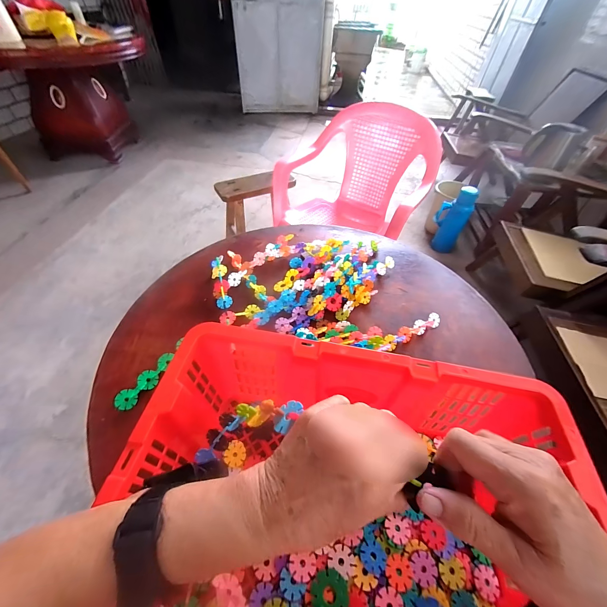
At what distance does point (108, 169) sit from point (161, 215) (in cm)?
71.5

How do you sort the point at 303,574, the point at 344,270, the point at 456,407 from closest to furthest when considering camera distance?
the point at 303,574
the point at 456,407
the point at 344,270

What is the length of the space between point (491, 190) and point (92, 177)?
2729 millimetres

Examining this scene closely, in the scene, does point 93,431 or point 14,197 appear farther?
point 14,197

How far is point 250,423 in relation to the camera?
27.9cm

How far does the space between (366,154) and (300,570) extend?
4.043 feet

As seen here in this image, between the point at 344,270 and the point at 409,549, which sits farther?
the point at 344,270

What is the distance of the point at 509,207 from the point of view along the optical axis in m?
1.285

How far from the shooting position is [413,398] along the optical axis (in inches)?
15.39

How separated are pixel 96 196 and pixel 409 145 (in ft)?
6.127

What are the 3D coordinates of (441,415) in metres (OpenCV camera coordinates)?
(0.204, 0.166, 0.408)

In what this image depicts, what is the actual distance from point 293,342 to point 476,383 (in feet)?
0.779

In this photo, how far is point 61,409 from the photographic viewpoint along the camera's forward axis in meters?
0.945

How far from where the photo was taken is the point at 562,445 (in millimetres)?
303

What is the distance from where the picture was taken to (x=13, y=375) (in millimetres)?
990

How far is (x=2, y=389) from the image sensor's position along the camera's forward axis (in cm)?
95.6

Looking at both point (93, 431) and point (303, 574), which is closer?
point (303, 574)

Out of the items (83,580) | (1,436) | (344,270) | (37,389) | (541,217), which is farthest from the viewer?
(541,217)

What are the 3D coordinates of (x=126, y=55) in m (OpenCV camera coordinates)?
(-1.027, -1.442, 1.602)

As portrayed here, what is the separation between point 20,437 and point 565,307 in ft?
6.115

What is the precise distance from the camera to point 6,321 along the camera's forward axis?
3.673 feet

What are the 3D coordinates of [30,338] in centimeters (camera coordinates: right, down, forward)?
(-106.6, 13.6, 107.6)

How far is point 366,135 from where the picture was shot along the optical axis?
42.42 inches
